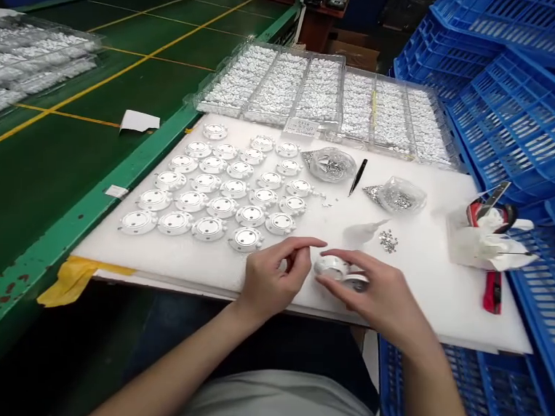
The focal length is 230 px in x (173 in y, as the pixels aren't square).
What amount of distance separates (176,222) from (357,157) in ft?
1.18

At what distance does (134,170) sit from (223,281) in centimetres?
26.9

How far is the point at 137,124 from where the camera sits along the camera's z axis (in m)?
0.41

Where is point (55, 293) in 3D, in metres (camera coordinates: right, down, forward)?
(-0.266, 0.135, 0.304)

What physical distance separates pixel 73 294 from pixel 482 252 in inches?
20.79

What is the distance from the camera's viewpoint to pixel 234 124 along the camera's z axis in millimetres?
447

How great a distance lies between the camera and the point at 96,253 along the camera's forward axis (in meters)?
0.30

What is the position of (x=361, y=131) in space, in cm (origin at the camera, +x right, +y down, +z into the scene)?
(20.1, -24.2, 52.2)

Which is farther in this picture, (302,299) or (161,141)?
(161,141)

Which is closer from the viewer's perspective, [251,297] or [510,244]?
[251,297]

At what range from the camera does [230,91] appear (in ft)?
1.68

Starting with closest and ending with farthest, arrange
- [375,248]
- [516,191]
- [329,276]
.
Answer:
[329,276]
[375,248]
[516,191]

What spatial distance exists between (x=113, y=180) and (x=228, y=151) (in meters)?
0.18

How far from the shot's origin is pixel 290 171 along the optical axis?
38.6 cm

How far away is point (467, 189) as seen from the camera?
45.6cm

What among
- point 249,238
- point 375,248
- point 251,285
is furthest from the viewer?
point 375,248

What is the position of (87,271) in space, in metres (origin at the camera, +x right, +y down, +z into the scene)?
(-0.228, 0.099, 0.300)

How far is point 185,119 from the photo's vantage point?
1.478 ft

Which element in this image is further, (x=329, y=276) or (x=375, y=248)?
(x=375, y=248)

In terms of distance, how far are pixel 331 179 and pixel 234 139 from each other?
201 mm

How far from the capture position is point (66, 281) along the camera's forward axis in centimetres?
29.9

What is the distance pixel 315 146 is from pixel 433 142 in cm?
33.7

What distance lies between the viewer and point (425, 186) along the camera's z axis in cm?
43.3
